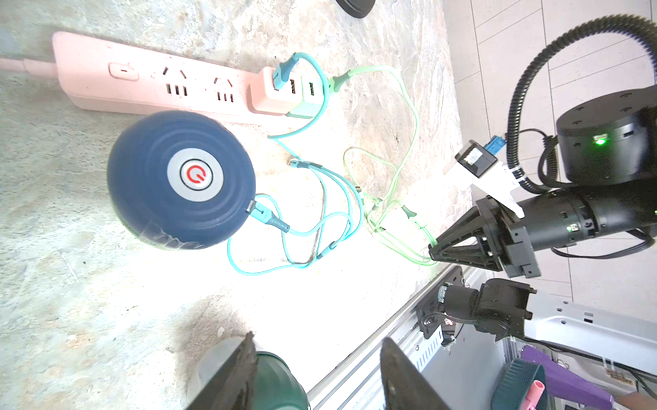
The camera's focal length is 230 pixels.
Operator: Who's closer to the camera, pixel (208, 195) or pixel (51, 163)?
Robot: Pixel (208, 195)
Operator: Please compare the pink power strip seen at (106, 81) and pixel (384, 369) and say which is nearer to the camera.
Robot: Pixel (384, 369)
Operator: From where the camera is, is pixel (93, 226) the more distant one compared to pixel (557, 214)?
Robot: No
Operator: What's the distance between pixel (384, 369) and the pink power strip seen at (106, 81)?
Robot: 257 mm
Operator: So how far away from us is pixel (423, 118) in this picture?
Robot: 503 mm
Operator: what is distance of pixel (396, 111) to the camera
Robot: 444 mm
